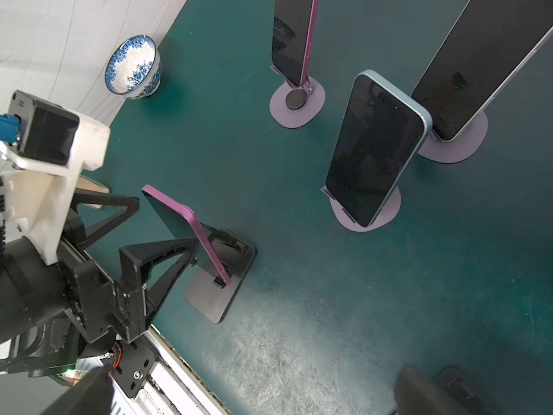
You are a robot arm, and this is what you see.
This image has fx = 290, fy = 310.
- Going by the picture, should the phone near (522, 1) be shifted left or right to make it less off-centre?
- left
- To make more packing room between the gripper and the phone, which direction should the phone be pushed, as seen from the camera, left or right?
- right
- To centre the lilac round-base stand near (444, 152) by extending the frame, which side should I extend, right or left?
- right
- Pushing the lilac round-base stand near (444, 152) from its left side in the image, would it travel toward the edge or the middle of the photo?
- the edge
